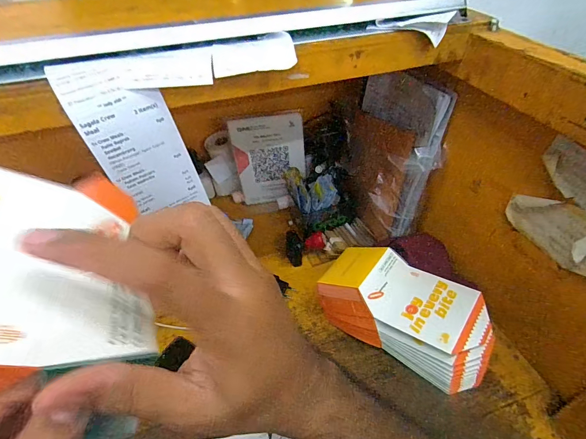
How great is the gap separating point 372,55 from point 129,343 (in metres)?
0.36

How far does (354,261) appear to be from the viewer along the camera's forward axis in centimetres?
51.5

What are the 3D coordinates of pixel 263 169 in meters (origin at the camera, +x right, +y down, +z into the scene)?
(-0.060, -0.104, 0.738)

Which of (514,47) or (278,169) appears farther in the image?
(278,169)

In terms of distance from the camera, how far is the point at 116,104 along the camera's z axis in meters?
0.33

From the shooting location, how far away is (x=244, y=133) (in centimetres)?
68.2

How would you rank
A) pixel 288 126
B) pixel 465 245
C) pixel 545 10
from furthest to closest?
pixel 545 10
pixel 288 126
pixel 465 245

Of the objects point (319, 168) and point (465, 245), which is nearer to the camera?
point (465, 245)

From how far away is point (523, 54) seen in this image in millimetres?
346

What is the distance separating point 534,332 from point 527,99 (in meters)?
0.32

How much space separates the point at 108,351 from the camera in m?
0.16

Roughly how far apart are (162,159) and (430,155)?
383mm

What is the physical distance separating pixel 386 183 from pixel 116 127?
0.42 metres

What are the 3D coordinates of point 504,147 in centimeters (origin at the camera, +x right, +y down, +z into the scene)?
(29.0, -9.9, 45.4)

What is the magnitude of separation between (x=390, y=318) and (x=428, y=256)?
8.53 inches

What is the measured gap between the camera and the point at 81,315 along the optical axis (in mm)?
161

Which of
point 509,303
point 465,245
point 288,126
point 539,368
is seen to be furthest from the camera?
point 288,126

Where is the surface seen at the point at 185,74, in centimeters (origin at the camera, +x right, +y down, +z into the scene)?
(-9.6, -13.1, 32.8)

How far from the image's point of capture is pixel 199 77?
0.33 meters

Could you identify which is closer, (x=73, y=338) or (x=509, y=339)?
(x=73, y=338)

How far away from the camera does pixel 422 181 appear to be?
1.854ft

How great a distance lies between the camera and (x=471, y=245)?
1.768ft

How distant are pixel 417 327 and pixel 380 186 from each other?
0.26 m
